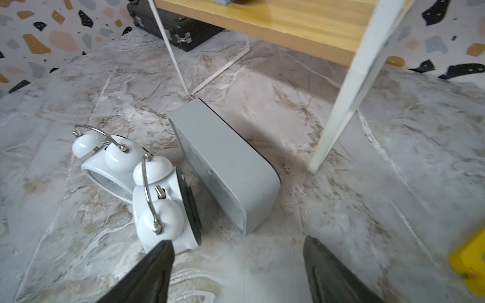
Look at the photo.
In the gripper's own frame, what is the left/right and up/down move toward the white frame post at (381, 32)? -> Move 8.4 cm to the right and 10.2 cm up.
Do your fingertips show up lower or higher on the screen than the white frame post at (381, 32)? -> In the image, the fingertips appear lower than the white frame post at (381, 32).
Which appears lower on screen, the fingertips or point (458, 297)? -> In the photo, point (458, 297) appears lower than the fingertips.
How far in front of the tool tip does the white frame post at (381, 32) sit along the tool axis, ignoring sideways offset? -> About 5.8 cm along the axis.
